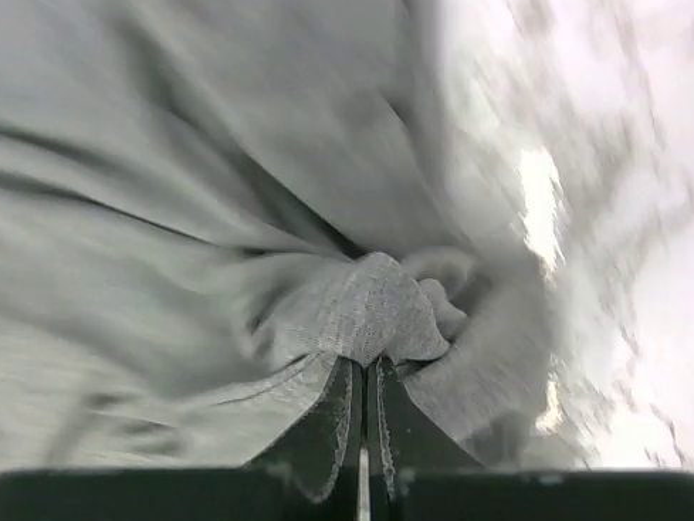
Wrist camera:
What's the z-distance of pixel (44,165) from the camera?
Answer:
24.3 centimeters
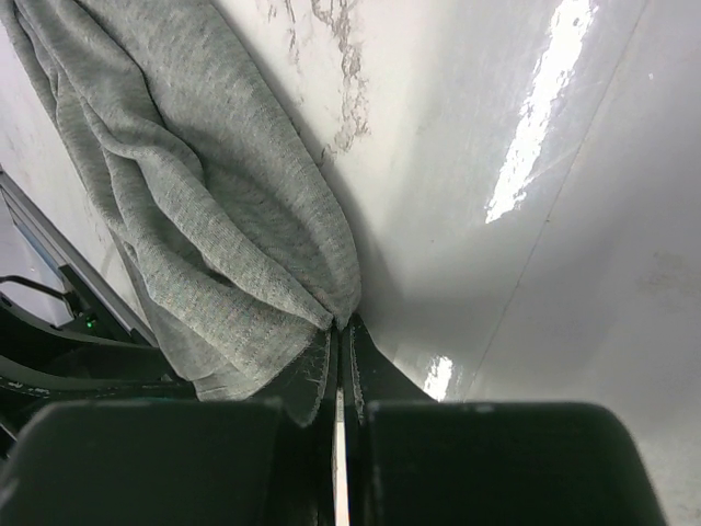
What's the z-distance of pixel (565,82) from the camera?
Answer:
8.0 centimeters
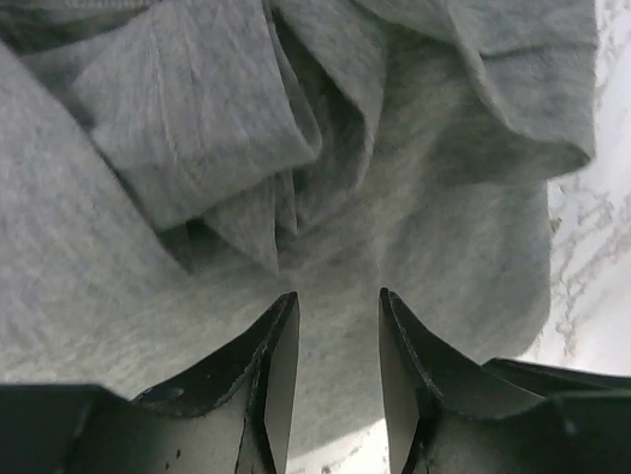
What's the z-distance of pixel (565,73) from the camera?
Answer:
11.3 centimeters
